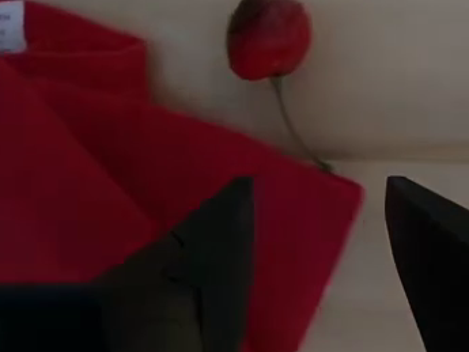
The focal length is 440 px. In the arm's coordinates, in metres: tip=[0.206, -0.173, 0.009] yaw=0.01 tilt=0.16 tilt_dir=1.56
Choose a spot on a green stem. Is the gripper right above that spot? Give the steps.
Green stem: at (317, 159)
Going straight down, the gripper lands at: (312, 168)
Offset right in the image ~ 0.002 m
Offset up in the image ~ 0.002 m
Image right, in the arm's axes = (cos(yaw), sin(yaw)) = (cos(0.01), sin(0.01)) = (1.000, 0.010)
Image up, in the arm's axes = (-sin(yaw), cos(yaw)) = (-0.010, 1.000)
Move = offset right * image right + offset up * image up = 0.002 * (1.000, 0.010) + 0.002 * (-0.010, 1.000) = (0.002, 0.002) m
Goal = tip + move = (0.206, -0.173) + (0.002, 0.002) = (0.208, -0.171) m
Distance to move = sqrt(0.002**2 + 0.002**2) = 0.003 m
Lined up (within 0.02 m)? 0.003 < 0.02, so yes
